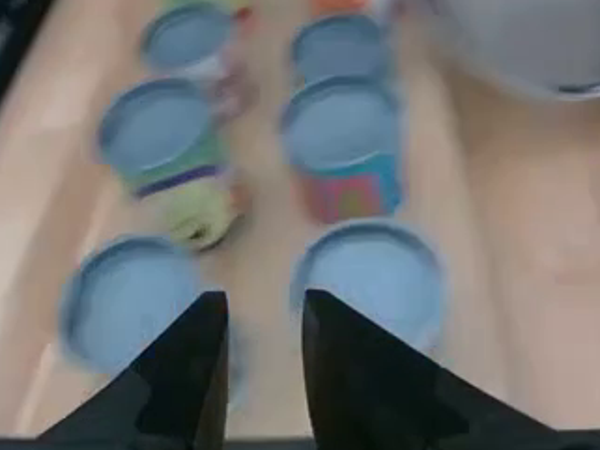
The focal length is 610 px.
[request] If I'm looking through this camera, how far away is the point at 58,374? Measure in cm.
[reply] 37.2
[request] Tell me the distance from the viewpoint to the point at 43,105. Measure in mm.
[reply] 526
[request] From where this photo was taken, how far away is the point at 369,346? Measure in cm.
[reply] 8.4
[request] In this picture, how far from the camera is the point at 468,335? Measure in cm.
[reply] 30.3
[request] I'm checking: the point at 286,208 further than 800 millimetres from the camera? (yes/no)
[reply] no
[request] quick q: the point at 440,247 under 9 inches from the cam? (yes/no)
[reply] no
